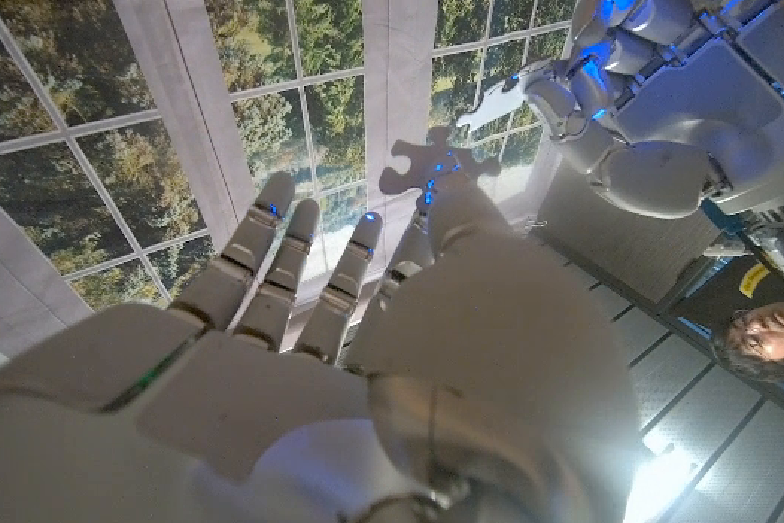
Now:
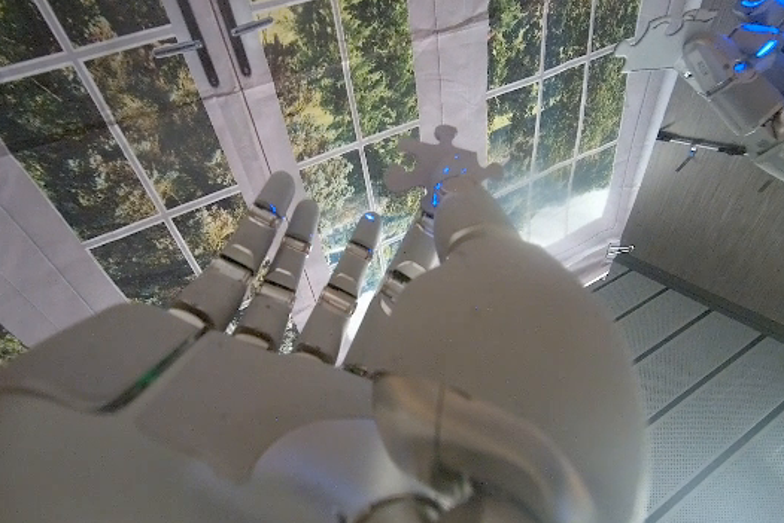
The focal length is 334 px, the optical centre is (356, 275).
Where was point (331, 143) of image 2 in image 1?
[268, 77]
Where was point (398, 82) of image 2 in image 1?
[344, 21]
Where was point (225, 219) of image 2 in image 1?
[143, 147]
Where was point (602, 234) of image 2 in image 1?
[522, 208]
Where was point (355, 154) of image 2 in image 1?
[294, 93]
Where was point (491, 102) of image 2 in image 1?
[436, 61]
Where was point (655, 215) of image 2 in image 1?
[570, 196]
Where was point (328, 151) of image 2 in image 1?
[265, 86]
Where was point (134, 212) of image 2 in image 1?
[25, 124]
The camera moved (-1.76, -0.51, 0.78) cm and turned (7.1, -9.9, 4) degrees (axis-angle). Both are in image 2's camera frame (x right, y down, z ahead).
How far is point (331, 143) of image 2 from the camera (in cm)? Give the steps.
Match in image 1: (268, 77)
Lens distortion: small, but non-square pixels can throw off triangulation
Depth by eye ≈ 55.6 cm
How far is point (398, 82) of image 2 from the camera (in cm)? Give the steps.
Match in image 1: (344, 21)
Lens distortion: small, but non-square pixels can throw off triangulation
Depth by eye ≈ 55.2 cm
